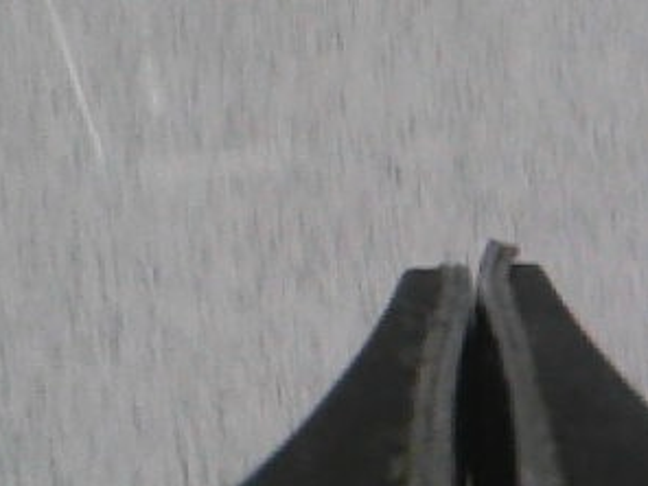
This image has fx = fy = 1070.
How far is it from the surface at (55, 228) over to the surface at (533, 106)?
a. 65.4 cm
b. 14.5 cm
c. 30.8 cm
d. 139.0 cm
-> b
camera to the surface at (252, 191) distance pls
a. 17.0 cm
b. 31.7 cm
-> b
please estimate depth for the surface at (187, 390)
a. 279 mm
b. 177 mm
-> a
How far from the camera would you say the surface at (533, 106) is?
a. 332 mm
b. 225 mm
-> a
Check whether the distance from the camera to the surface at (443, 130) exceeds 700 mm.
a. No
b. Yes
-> a
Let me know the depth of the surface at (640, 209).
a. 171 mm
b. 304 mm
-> b
